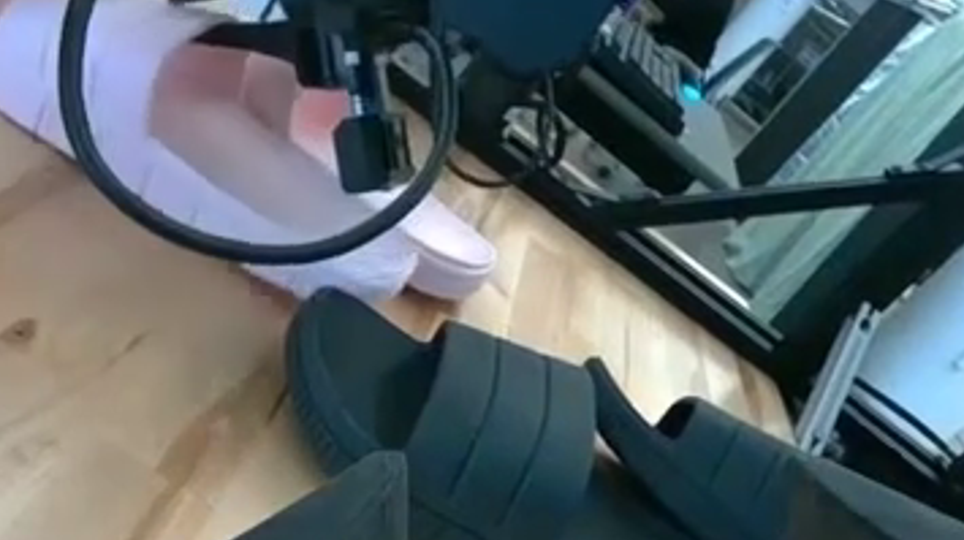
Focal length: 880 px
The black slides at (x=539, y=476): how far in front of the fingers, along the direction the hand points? About 19.4 centimeters.
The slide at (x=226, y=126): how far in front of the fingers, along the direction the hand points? About 34.0 centimeters.
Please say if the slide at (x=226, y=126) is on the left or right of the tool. Left.
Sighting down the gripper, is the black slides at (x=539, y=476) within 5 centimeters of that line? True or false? False.
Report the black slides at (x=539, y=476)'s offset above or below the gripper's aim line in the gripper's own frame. 10.6 centimeters down.
